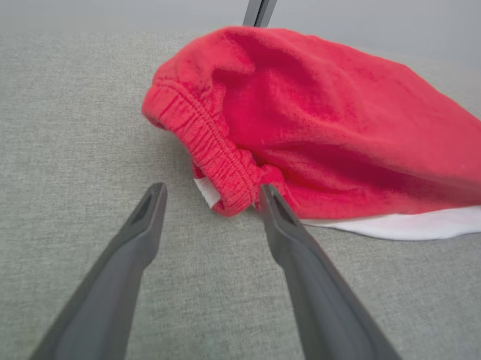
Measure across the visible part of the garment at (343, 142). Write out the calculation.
Actual size ≈ 12.2 cm
Edges: (340, 219), (349, 47)
Size in pixels = √((349 - 340)² + (219 - 47)²) = 172 px
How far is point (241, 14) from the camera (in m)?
0.55
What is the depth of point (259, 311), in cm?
12.4
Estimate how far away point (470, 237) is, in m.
0.18
